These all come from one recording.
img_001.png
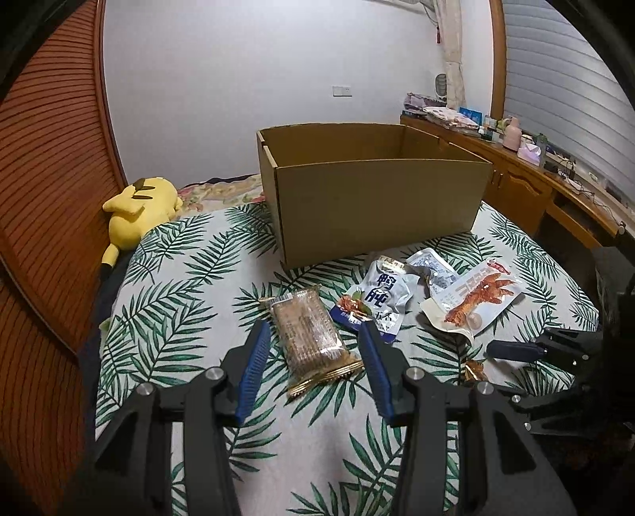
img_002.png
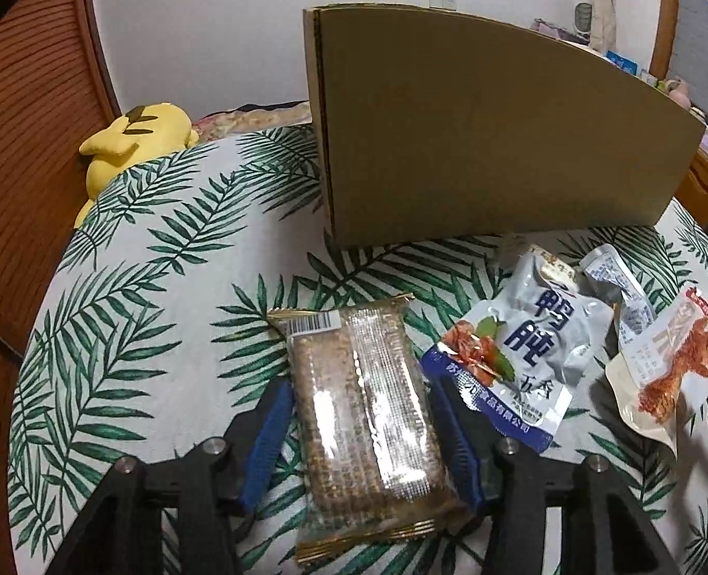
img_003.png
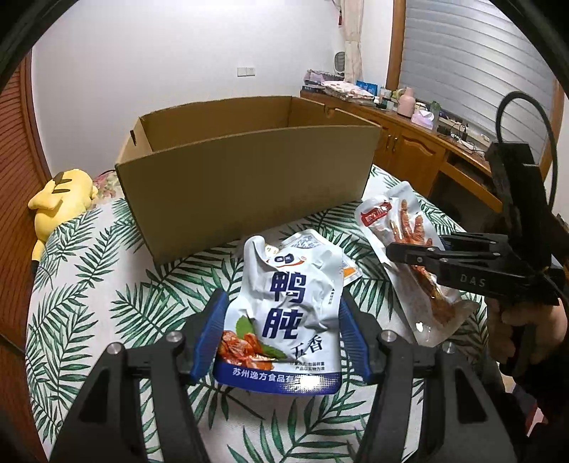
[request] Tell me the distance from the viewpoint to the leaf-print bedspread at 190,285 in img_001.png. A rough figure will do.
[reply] I'd estimate 26 centimetres.
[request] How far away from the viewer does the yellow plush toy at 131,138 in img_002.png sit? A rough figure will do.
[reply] 59 centimetres from the camera.
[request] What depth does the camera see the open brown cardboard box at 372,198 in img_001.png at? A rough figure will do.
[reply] Somewhere near 25 centimetres.
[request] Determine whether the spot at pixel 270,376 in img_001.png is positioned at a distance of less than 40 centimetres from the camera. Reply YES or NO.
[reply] YES
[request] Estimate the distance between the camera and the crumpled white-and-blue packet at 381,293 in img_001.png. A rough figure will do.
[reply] The camera is 23 centimetres from the crumpled white-and-blue packet at 381,293 in img_001.png.
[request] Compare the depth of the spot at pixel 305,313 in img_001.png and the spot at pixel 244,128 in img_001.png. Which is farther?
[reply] The spot at pixel 244,128 in img_001.png is further away.
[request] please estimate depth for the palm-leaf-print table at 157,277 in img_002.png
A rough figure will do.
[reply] 17 centimetres or so.
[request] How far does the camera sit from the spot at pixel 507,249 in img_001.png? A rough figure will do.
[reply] Estimated at 31 centimetres.
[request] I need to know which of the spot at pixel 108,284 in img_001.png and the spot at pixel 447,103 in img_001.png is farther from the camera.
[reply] The spot at pixel 447,103 in img_001.png lies farther out.
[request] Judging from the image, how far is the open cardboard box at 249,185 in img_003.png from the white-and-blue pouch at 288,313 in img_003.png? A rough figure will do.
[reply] Straight line: 14 centimetres.
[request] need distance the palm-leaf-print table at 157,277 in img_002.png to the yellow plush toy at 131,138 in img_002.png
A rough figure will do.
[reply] I'd say 71 centimetres.
